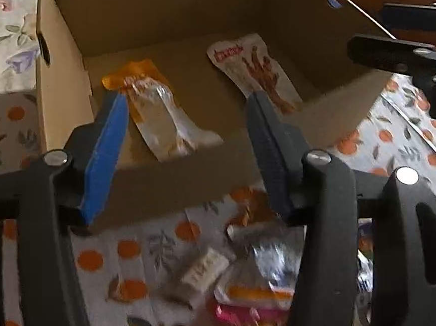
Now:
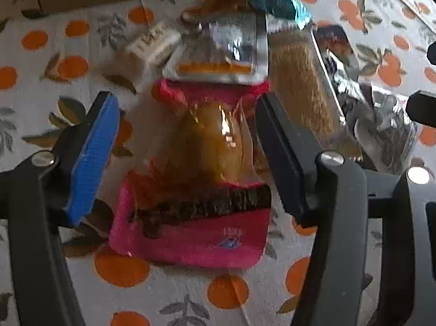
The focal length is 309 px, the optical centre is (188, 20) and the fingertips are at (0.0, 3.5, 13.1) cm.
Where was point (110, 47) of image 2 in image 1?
[164, 269]
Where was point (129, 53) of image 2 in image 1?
[185, 283]
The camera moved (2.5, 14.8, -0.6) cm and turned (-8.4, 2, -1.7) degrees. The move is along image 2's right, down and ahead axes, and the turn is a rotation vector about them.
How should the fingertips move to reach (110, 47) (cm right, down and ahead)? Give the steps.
Match in image 1: (164, 269)
Lens distortion: too large to triangulate
Depth by eye ≈ 21.6 cm
Right of the camera ≈ -5.6 cm
Down from the camera ≈ 2.0 cm
Offset = (right, down, depth) - fingertips = (-5.6, 2.0, 21.6) - (0.0, 3.5, 13.1) = (-5.6, -1.5, 8.5) cm
Between the fingers? no
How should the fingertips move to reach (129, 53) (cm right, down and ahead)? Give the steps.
Match in image 1: (185, 283)
Lens distortion: too large to triangulate
Depth by eye ≈ 19.9 cm
Right of the camera = (x - centre x) · depth / focal length = (129 - 188) · 19.9 / 309 = -3.8 cm
Down from the camera = (y - centre y) · depth / focal length = (53 - 20) · 19.9 / 309 = 2.1 cm
Offset = (right, down, depth) - fingertips = (-3.8, 2.1, 19.9) - (0.0, 3.5, 13.1) = (-3.8, -1.4, 6.8) cm
Between the fingers? no
